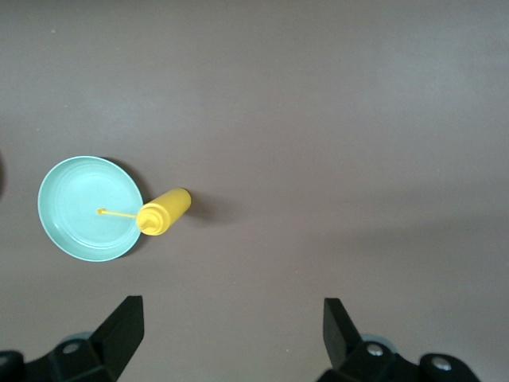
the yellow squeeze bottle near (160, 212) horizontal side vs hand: left
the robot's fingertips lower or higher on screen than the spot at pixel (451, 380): higher
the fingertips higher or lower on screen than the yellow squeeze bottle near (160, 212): lower
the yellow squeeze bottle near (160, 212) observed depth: 42 cm
